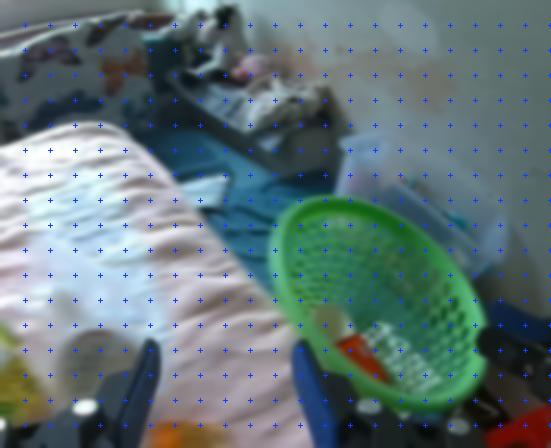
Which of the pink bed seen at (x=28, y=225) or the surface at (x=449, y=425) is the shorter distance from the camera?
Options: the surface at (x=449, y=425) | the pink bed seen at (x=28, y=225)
the surface at (x=449, y=425)
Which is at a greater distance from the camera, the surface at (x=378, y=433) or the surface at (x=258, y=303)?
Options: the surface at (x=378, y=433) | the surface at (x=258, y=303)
the surface at (x=258, y=303)
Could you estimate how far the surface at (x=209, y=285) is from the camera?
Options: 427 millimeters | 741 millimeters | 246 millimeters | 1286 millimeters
246 millimeters
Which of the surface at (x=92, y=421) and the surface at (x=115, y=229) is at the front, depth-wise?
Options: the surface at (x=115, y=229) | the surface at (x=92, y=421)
the surface at (x=92, y=421)
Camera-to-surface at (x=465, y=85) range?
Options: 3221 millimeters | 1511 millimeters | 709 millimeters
709 millimeters
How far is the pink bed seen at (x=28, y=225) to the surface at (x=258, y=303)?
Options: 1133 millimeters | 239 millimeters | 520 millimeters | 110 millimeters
239 millimeters
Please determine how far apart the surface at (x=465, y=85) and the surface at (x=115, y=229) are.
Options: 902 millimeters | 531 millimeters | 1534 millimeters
902 millimeters
